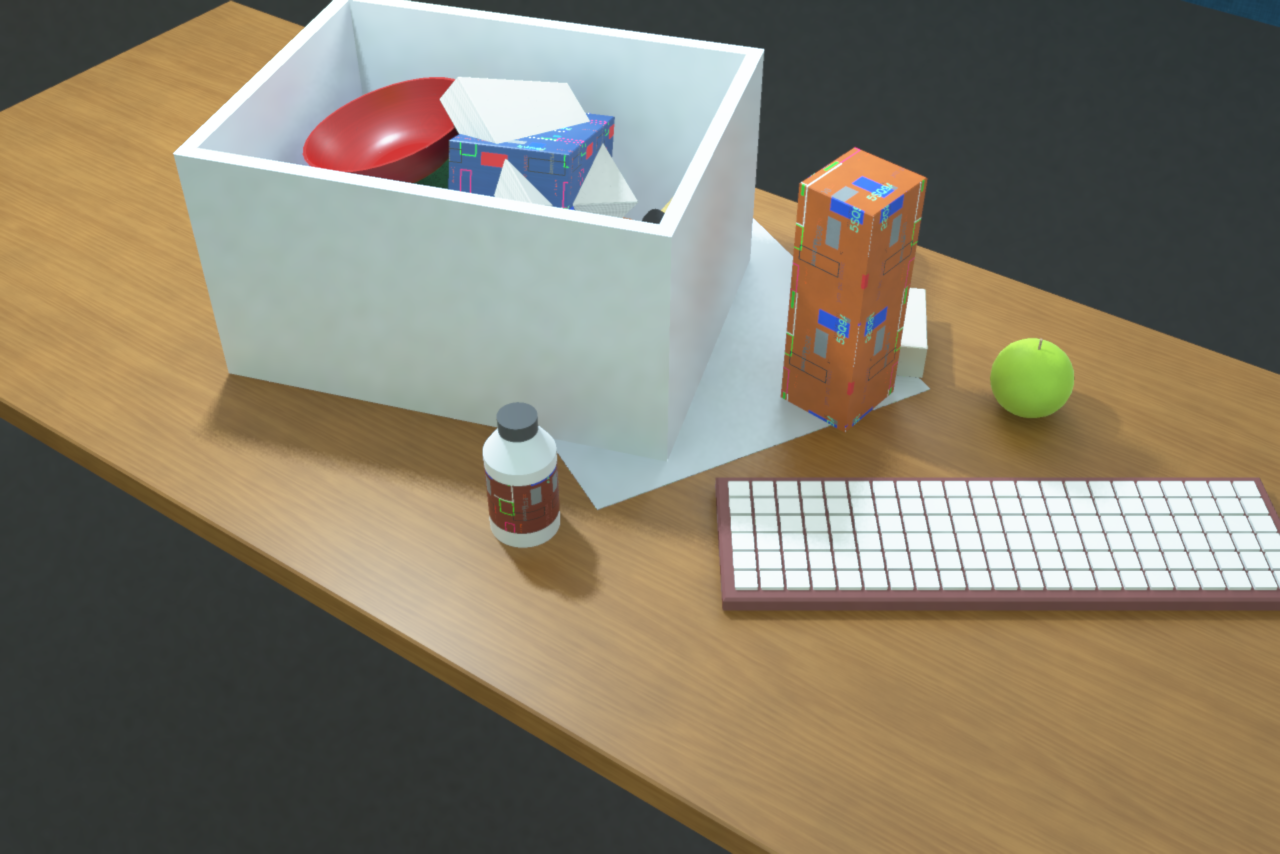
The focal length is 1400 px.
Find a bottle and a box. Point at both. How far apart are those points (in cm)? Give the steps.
Bottle: pixel (521, 478), depth ≈ 102.5 cm
Box: pixel (850, 285), depth ≈ 107.9 cm
Difference across the image ≈ 28.9 cm
Depth difference = 107.9 − 102.5 = 5.4 cm
Straight-line distance = √(difference across the image² + depth difference²) = √(28.9² + 5.4²) = 29.4 cm
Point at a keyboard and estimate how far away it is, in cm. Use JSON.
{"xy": [997, 544], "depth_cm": 105.4}
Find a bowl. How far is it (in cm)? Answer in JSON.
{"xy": [386, 133], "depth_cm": 124.4}
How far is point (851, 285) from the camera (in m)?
1.08
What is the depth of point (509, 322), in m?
1.10
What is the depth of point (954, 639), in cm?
100.7
